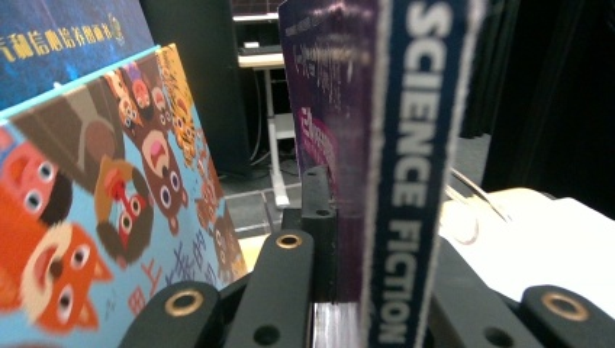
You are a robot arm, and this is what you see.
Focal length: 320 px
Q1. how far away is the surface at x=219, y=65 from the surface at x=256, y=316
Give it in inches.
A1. about 60.6 in

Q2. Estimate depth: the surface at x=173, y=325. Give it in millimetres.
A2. about 55 mm

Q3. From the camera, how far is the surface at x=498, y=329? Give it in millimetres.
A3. about 53 mm

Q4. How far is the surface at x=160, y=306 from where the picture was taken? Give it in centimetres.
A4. about 6.0 cm

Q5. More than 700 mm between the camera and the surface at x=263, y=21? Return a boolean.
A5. true

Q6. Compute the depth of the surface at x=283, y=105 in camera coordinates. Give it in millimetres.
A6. about 1827 mm

